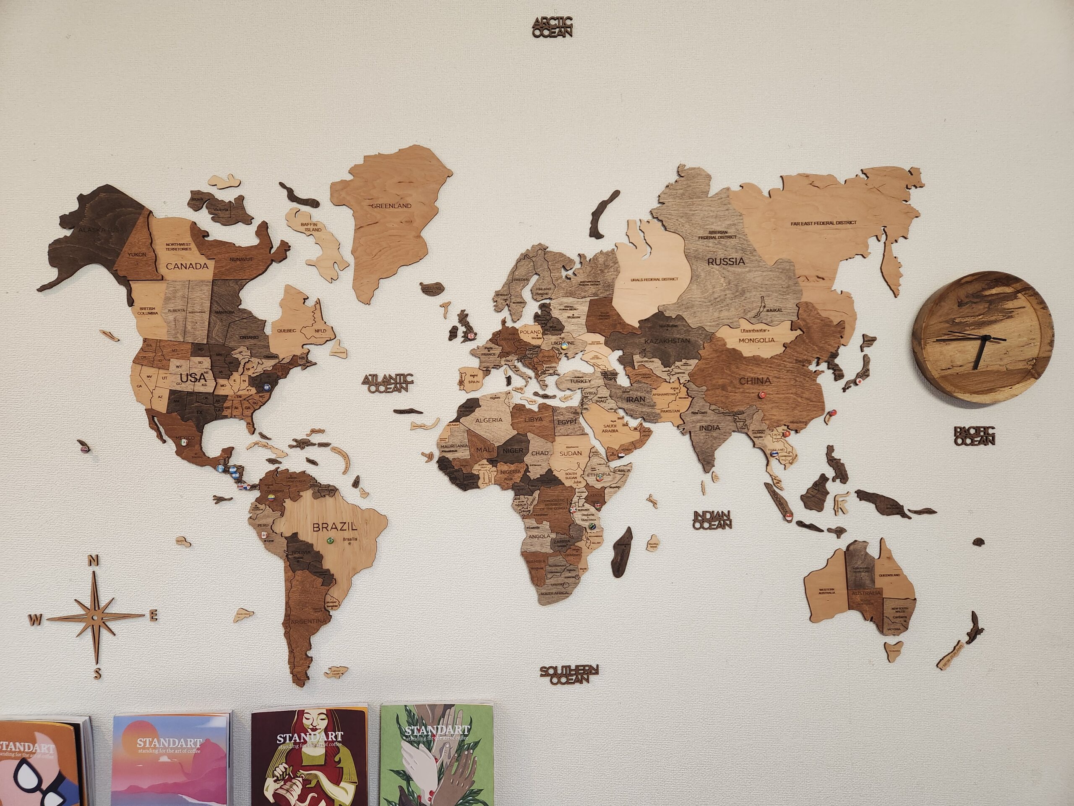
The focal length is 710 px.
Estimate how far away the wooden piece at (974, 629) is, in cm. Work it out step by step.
Endpoints: (975, 611), (968, 644)
True size ≈ 5.4 cm
Size in pixels = sqrt((975 - 968)^2 + (644 - 611)^2) = 34 px
Depth = focal length * true size / size in pixels = 710 * 5.4 / 34 = 112.8 cm
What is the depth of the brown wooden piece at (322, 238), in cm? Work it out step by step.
Endpoints: (295, 207), (332, 281)
True size ≈ 12.9 cm
Size in pixels = sqrt((332 - 295)^2 + (281 - 207)^2) = 83 px
Depth = focal length * true size / size in pixels = 710 * 12.9 / 83 = 110.3 cm
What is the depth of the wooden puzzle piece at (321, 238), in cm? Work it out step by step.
Endpoints: (295, 207), (331, 282)
True size ≈ 12.9 cm
Size in pixels = sqrt((331 - 295)^2 + (282 - 207)^2) = 83 px
Depth = focal length * true size / size in pixels = 710 * 12.9 / 83 = 110.3 cm
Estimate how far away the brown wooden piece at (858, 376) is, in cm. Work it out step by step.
Endpoints: (868, 355), (844, 392)
True size ≈ 7.0 cm
Size in pixels = sqrt((868 - 844)^2 + (392 - 355)^2) = 44 px
Depth = focal length * true size / size in pixels = 710 * 7.0 / 44 = 113.0 cm
